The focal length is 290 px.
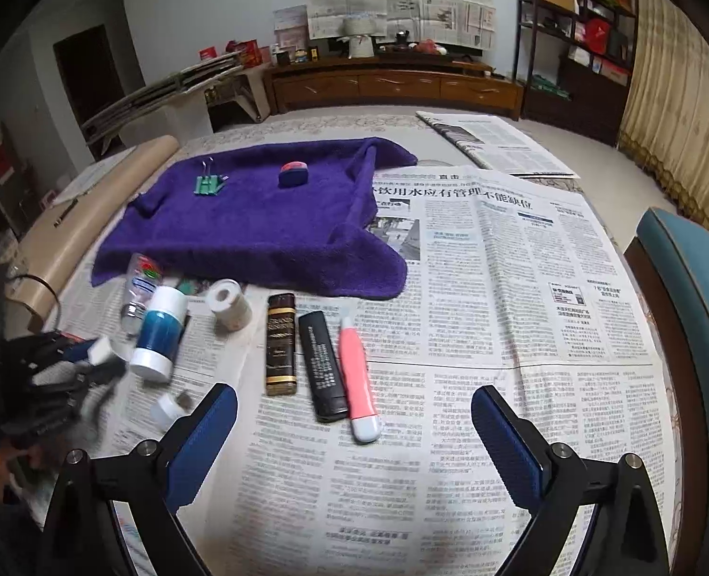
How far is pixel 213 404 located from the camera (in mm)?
87

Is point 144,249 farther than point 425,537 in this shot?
Yes

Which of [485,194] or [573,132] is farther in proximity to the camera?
[573,132]

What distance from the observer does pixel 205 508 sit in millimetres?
132

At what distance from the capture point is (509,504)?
12.3cm

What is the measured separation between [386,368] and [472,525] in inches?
4.75

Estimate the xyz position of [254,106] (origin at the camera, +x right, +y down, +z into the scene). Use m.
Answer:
(-0.717, -1.325, 1.748)

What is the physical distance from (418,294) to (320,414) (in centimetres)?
11.8

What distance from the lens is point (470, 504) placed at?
0.13 m

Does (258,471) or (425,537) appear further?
(258,471)

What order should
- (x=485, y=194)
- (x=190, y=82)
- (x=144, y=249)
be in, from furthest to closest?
(x=190, y=82), (x=485, y=194), (x=144, y=249)

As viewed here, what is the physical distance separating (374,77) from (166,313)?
2053 mm

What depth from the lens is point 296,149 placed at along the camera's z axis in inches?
14.04

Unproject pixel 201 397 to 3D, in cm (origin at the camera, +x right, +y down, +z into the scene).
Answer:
(-11.3, 7.9, 18.4)

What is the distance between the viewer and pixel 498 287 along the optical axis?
22.5 centimetres

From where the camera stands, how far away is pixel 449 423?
16.3 centimetres

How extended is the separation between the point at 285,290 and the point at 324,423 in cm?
11.6

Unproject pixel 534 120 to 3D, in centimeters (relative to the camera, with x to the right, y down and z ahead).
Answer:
(137.5, -131.4, 167.7)

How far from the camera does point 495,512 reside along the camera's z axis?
0.399 feet

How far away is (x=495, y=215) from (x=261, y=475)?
315 mm

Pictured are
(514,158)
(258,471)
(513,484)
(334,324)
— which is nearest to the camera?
(513,484)

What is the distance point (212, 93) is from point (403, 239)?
2283 millimetres

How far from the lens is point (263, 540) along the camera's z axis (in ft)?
0.40
